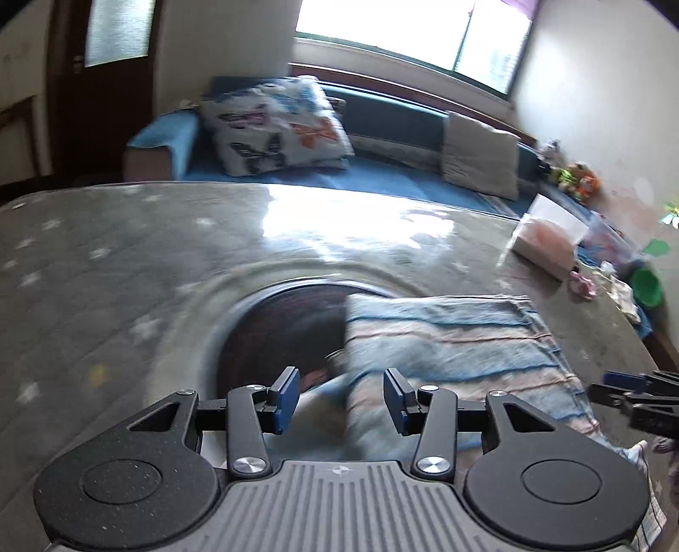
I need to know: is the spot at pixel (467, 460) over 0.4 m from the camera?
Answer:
No.
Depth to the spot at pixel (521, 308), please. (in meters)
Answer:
The spot at pixel (521, 308) sits about 0.357 m away.
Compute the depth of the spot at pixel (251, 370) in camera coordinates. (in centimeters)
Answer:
23.2 cm.
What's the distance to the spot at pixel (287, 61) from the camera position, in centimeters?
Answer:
Somewhere near 136.2 cm.
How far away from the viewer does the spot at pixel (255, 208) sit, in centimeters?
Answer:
39.6 cm or so.
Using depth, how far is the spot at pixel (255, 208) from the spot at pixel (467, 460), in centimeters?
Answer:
Somewhere around 37.2 cm.
